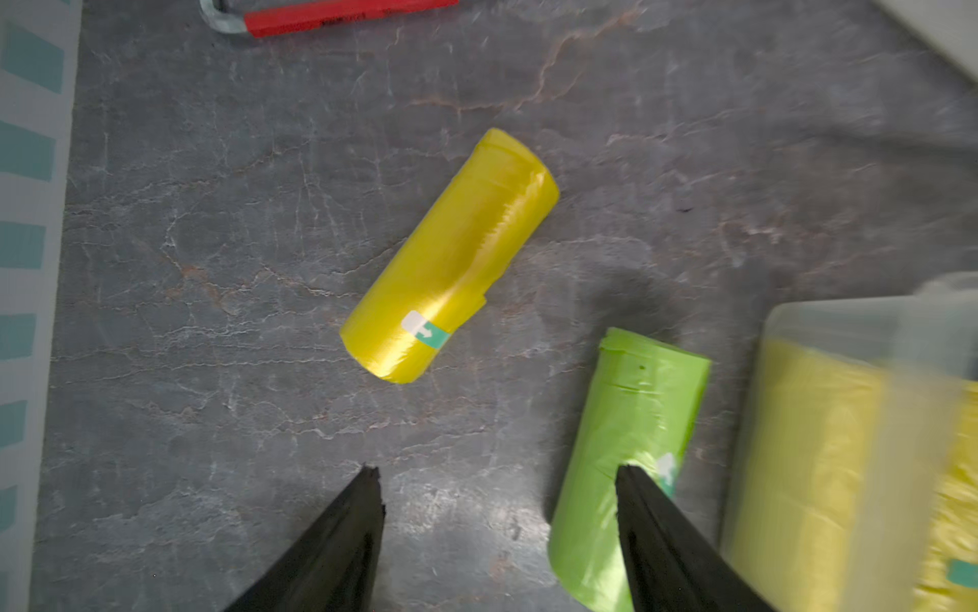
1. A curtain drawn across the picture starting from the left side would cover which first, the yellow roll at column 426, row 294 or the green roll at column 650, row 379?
The yellow roll.
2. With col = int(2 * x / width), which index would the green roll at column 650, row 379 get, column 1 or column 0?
Column 1.
